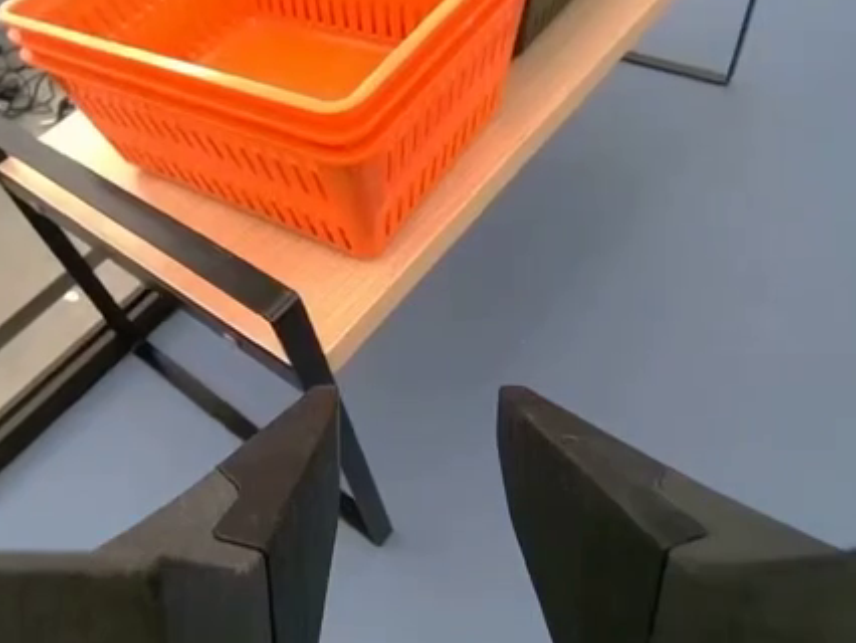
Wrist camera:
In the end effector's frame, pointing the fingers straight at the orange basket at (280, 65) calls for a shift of 1.7 inches to the left and 2.2 inches up.
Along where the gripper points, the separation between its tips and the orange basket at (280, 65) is 7.8 inches.
